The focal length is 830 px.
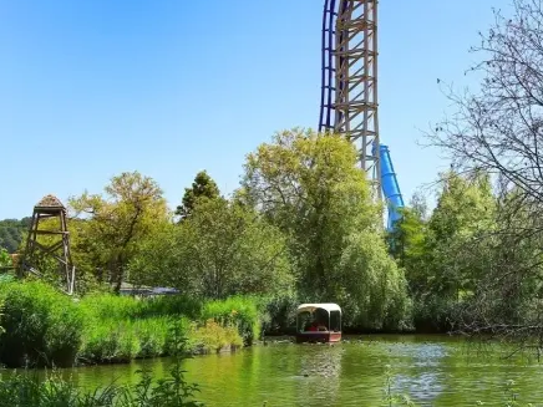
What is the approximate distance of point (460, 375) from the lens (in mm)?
19383

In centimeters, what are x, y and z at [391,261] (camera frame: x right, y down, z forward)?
(526, 256, 3606)

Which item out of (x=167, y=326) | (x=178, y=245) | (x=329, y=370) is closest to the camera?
(x=329, y=370)

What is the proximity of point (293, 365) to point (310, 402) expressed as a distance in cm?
742

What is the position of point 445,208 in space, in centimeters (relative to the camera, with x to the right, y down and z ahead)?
(579, 17, 2741)

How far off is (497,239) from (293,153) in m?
29.6

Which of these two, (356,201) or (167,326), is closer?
(167,326)

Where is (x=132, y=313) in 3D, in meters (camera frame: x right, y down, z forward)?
(-4.40, 3.50, 26.74)

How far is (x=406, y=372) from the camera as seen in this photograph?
2045 centimetres

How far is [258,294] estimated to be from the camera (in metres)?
34.1

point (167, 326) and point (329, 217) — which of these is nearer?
point (167, 326)

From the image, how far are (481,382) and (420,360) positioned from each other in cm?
588

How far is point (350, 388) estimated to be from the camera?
17.6 metres

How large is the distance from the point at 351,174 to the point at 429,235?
5.20 metres

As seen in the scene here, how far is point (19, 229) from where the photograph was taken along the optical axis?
75.3m

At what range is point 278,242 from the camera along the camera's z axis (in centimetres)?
3499

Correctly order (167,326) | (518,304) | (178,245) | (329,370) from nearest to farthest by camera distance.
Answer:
(518,304)
(329,370)
(167,326)
(178,245)

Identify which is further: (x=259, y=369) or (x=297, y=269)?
(x=297, y=269)

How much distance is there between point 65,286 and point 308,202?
12464mm

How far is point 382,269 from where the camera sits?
1398 inches

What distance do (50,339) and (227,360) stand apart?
5.43 m

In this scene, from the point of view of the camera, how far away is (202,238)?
33.5 meters

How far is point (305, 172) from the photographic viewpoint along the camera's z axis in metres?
38.9
